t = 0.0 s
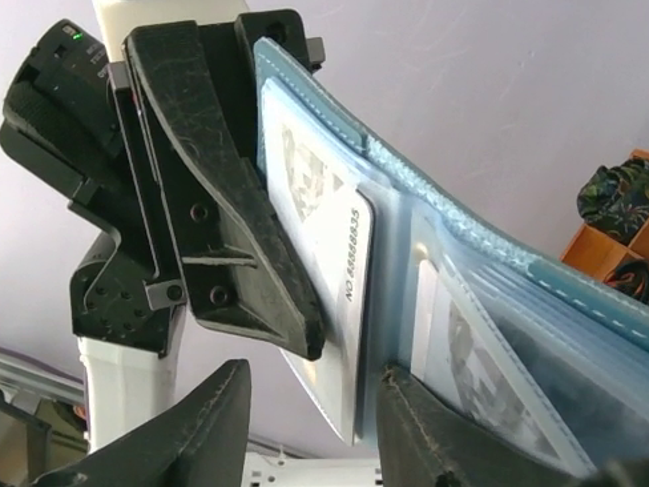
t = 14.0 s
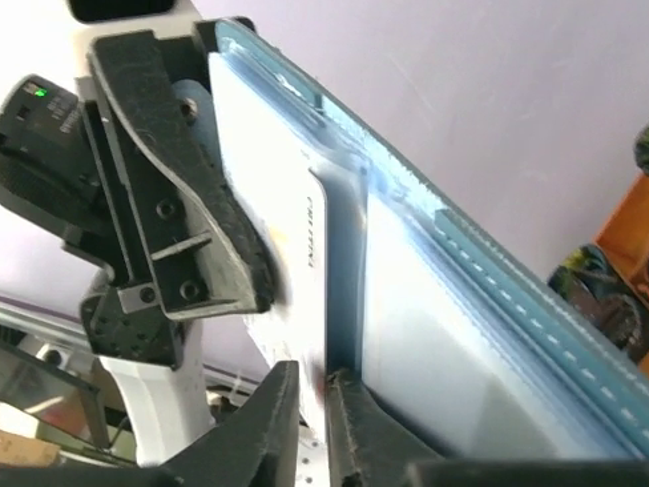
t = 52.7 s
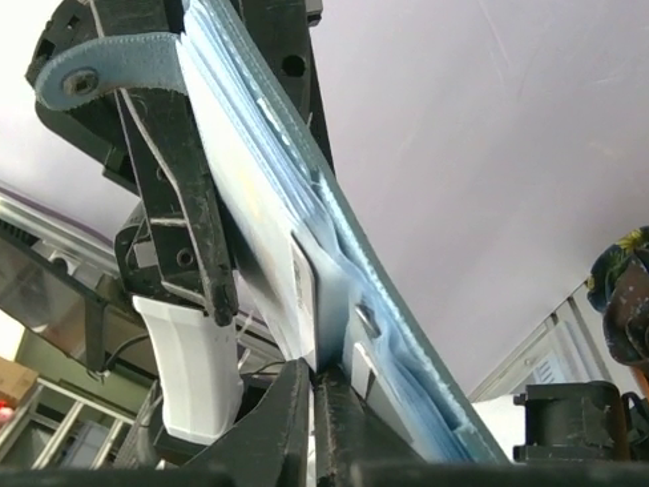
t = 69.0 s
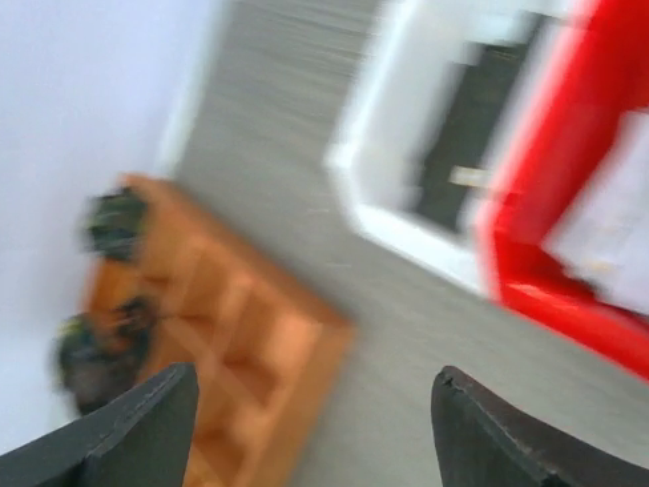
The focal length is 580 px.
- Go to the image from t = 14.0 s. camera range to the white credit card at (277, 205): 13 centimetres
